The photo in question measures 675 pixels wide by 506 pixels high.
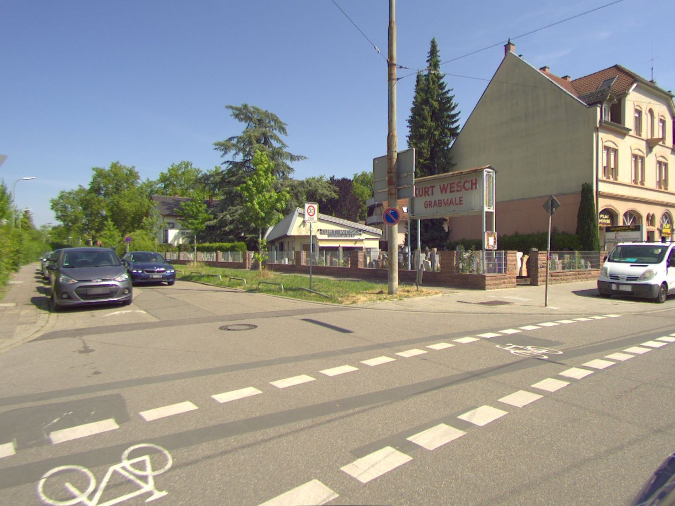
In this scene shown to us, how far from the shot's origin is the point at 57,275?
9802 mm

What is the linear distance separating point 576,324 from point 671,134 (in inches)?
1303

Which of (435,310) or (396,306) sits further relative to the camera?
(396,306)

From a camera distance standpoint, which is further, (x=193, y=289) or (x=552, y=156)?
(x=552, y=156)

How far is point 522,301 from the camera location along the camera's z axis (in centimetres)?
1205

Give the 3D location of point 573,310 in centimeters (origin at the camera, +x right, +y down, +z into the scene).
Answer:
(603, 142, 1056)

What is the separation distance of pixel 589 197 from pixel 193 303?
80.5 feet

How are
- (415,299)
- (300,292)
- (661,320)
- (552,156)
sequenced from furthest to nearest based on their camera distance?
(552,156) > (300,292) > (415,299) > (661,320)

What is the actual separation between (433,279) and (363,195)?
4712mm

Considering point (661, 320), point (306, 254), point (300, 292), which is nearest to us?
point (661, 320)

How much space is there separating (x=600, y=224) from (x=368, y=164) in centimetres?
2048

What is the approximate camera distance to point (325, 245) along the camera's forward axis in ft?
111

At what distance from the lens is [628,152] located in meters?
28.2

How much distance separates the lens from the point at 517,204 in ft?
98.7

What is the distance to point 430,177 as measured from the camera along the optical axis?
17.9 metres

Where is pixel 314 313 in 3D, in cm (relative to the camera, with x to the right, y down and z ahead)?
(-53, 134, 960)

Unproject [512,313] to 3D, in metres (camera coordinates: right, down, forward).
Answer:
(4.19, 1.38, 9.93)

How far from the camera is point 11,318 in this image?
353 inches

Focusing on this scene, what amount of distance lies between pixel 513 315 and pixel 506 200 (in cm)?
2353

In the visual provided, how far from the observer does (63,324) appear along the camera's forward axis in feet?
27.5

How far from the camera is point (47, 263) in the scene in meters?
11.5

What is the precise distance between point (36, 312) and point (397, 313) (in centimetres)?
834

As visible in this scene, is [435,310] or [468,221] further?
[468,221]
